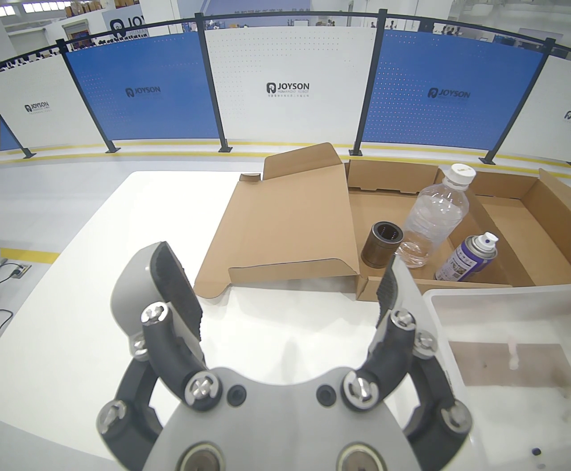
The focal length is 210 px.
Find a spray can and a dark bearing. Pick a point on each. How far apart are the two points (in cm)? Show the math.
Spray can: at (468, 261), depth ≈ 29.2 cm
Dark bearing: at (381, 245), depth ≈ 33.6 cm
Gap across the image ≈ 11.2 cm
Depth gap = 33.6 − 29.2 = 4.4 cm
Distance = √(gap across the image² + depth gap²) = √(11.2² + 4.4²) = 12.0 cm
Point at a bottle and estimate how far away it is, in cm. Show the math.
Location: (434, 223)
Opposite edges: (417, 198), (454, 229)
Size in the image = √((454 − 417)² + (229 − 198)²) = 48 px
True size ≈ 6.8 cm
Distance from the camera = focal length × true size ÷ size in the image = 210 × 6.8 ÷ 48 = 29.8 cm
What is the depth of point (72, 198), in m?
1.966
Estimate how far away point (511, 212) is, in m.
0.463
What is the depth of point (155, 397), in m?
0.262
